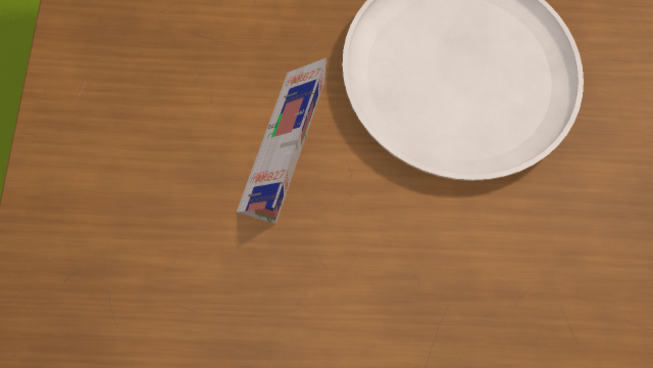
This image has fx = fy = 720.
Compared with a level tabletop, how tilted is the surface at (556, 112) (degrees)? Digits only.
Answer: 23
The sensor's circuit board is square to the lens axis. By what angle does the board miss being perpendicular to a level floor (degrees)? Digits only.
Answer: 70
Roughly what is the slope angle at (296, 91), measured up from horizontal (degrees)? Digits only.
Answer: 52
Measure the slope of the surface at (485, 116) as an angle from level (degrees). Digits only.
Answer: 0
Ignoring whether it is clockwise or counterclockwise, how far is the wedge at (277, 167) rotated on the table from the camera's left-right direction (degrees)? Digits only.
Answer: 73
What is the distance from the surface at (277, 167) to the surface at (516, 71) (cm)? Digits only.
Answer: 22
